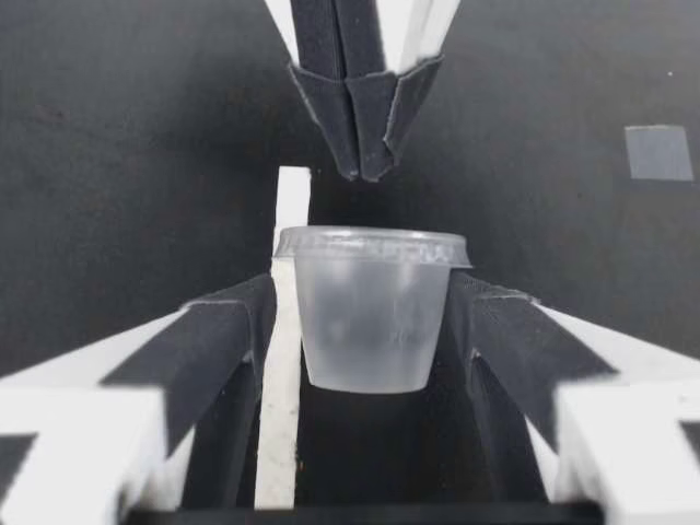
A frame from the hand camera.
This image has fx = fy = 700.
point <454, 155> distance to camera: 20 centimetres.
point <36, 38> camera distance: 21 centimetres.
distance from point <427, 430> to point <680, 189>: 10 centimetres.
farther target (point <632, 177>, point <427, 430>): Point <632, 177>.
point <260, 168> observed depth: 19 centimetres.
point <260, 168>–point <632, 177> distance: 11 centimetres.
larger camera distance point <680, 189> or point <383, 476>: Point <680, 189>.
